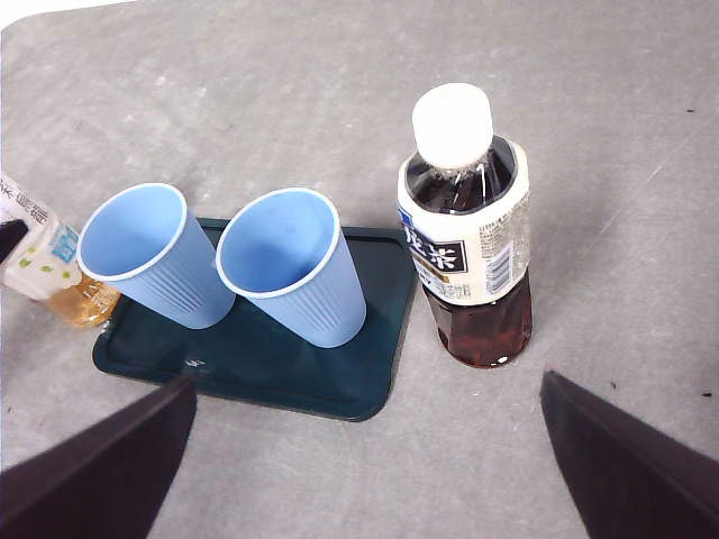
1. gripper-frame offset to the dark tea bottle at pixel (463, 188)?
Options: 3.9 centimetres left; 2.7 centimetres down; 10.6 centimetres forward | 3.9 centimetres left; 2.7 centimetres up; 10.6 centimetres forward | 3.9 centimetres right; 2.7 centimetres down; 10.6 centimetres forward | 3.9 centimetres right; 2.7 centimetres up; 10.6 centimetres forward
3.9 centimetres right; 2.7 centimetres up; 10.6 centimetres forward
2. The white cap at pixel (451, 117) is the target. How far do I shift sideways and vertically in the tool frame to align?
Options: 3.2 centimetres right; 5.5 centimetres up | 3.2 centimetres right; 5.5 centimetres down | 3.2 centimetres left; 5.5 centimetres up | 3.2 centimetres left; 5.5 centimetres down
3.2 centimetres right; 5.5 centimetres up
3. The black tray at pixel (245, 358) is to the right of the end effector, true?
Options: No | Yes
No
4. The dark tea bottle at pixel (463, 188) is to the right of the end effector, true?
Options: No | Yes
Yes
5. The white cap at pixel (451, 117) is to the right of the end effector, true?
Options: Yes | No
Yes
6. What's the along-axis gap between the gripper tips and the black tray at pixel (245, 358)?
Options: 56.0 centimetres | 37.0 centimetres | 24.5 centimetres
24.5 centimetres
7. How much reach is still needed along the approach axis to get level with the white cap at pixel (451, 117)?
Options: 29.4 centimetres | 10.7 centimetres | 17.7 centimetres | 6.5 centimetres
10.7 centimetres
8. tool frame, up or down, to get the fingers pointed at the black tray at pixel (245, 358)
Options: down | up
down
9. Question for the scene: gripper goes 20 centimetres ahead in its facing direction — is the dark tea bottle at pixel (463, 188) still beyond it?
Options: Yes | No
No
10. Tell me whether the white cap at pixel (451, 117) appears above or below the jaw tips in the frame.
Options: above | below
above
